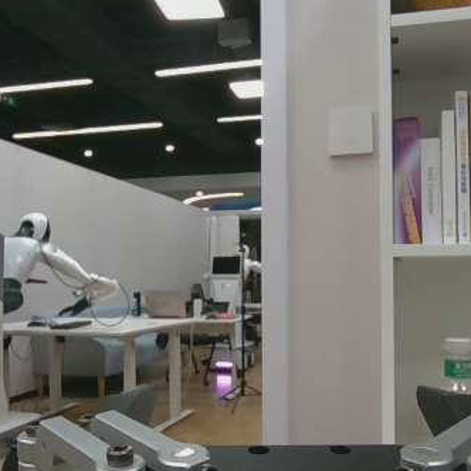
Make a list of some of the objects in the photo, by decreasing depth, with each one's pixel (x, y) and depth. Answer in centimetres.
black tripod stand: [243, 389]; 488.5 cm
silver laptop: [159, 304]; 477.8 cm
white table: [129, 328]; 349.1 cm
book: [406, 131]; 88.2 cm
book: [431, 196]; 87.1 cm
book: [447, 117]; 85.9 cm
book: [461, 97]; 85.5 cm

